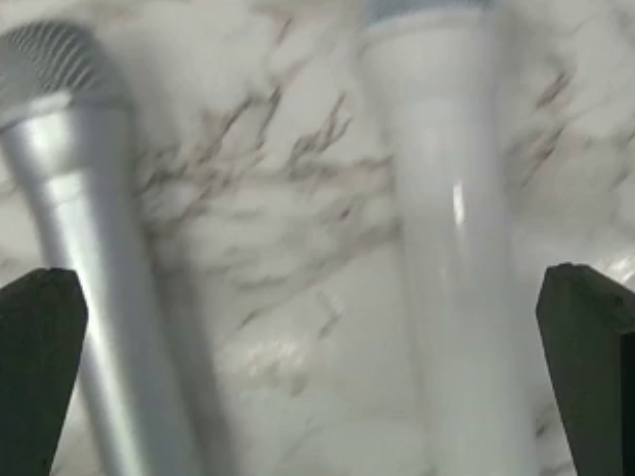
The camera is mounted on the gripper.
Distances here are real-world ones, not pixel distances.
The distance of the spot at (365,213) from the spot at (289,277) is about 36 mm.
The spot at (466,266) lies at roughly 261 mm from the camera.
The estimated depth of the spot at (170,266) from the camera is 302 mm.
In camera coordinates, the spot at (170,149) has a depth of 304 mm.
The spot at (563,299) sits 134 mm from the camera.
